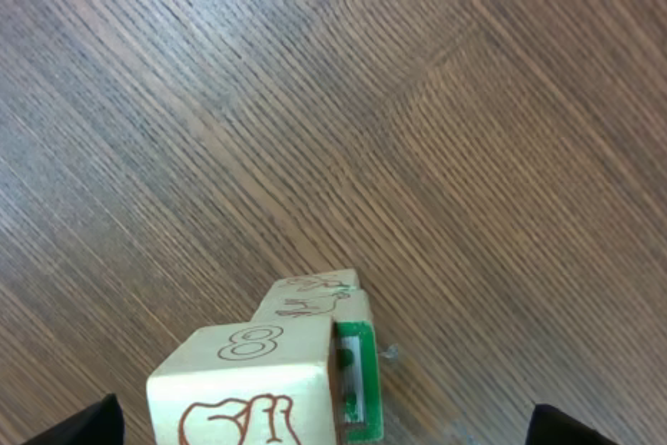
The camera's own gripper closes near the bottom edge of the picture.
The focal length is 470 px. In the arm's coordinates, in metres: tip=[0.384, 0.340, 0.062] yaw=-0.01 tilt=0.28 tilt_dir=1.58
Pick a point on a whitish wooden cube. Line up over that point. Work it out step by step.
Whitish wooden cube: pixel (241, 388)
Where the gripper would land: (323, 426)
Gap right in the image ≈ -0.013 m
Gap up in the image ≈ 0.017 m
Image right, in the arm's axes = (cos(yaw), sin(yaw)) = (cos(-0.01), sin(-0.01)) = (1.000, -0.010)
Image up, in the arm's axes = (-sin(yaw), cos(yaw)) = (0.010, 1.000)
Move = gap right × image right + gap up × image up = -0.013 × (1.000, -0.010) + 0.017 × (0.010, 1.000) = (-0.013, 0.017) m
Goal = tip + move = (0.384, 0.340) + (-0.013, 0.017) = (0.371, 0.357) m
Length of the move = √((-0.013)² + 0.017²) = 0.021 m
Lined up to begin with (within 0.02 m)? 0.021 ≥ 0.02, so no
